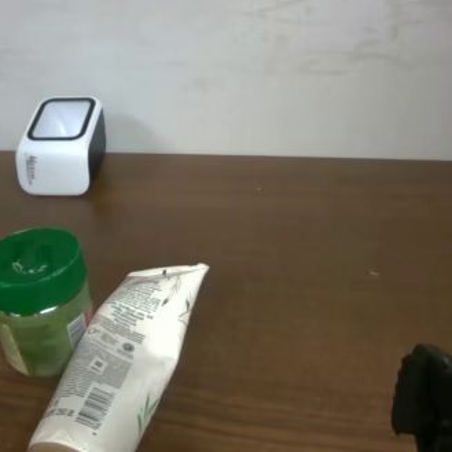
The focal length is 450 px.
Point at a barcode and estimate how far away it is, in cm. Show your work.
Location: (99, 399)
Endpoints: (87, 424), (103, 391)
Size in the image = sqrt((103 - 87)**2 + (424 - 391)**2) = 37 px
Physical size ~ 2.0 cm
Distance from the camera = focal length * physical size / size in the image = 450 * 2.0 / 37 = 24.3 cm
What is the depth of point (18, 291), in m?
0.27
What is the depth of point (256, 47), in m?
0.55
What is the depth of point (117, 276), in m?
0.40
